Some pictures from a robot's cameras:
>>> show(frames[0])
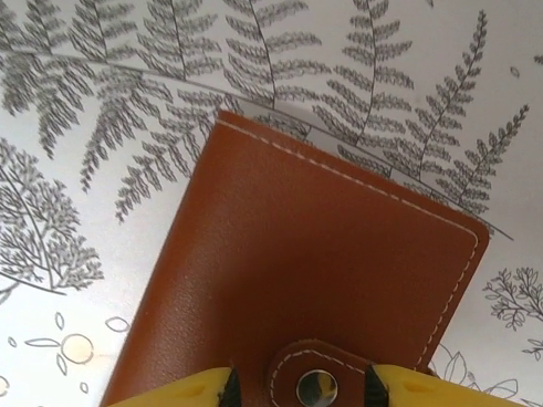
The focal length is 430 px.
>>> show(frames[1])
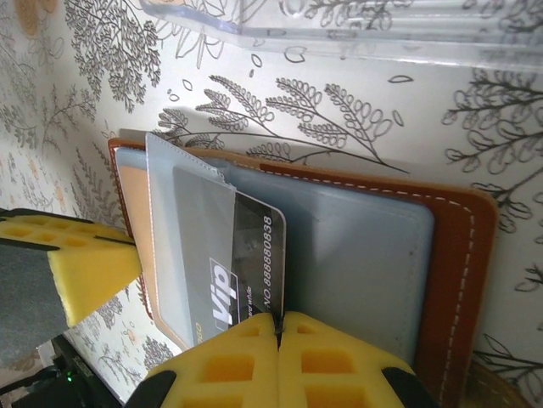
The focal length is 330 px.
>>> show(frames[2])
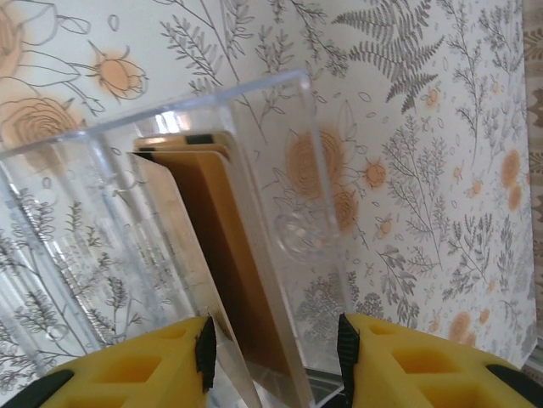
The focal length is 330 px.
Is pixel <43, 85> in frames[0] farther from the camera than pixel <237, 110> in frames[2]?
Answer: No
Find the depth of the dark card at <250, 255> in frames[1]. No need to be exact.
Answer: 96 mm
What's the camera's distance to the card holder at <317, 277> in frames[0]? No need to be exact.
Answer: 103 mm
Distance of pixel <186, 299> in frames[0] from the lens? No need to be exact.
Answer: 107 mm
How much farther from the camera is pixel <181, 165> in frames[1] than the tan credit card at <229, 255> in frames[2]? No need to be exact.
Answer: 28 mm
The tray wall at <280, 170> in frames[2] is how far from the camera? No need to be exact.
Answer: 195 mm
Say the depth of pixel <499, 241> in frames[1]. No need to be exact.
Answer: 66 mm
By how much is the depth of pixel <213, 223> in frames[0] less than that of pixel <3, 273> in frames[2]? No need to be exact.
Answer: 28 mm
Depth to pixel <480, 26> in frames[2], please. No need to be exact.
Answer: 273 mm
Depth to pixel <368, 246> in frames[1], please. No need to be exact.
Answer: 78 mm
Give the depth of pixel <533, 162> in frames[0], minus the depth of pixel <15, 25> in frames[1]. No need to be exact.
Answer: -101 mm
